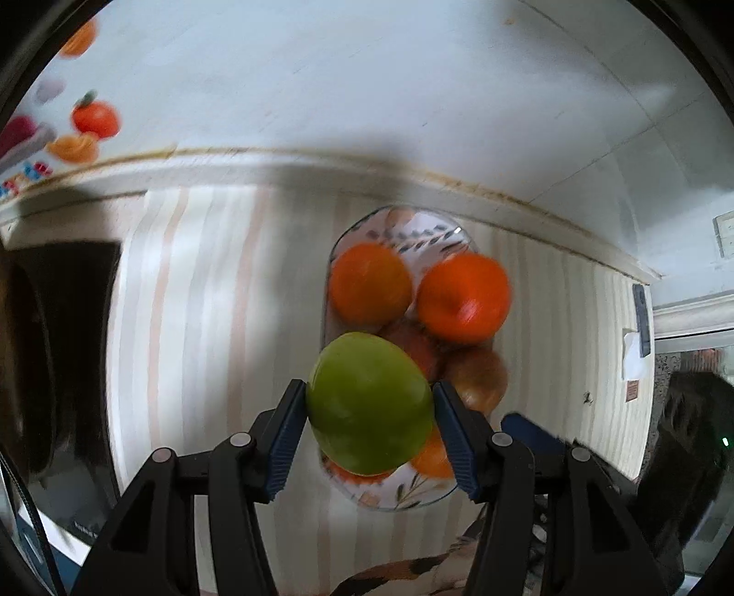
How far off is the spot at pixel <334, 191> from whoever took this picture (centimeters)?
25.8 centimeters
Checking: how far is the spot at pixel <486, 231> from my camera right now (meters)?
0.301 meters
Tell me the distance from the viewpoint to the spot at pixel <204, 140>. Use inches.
7.1 inches
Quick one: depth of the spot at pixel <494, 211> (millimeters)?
275 millimeters
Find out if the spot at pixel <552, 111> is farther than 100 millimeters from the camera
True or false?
true
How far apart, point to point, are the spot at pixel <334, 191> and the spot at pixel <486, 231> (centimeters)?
17.9 centimeters
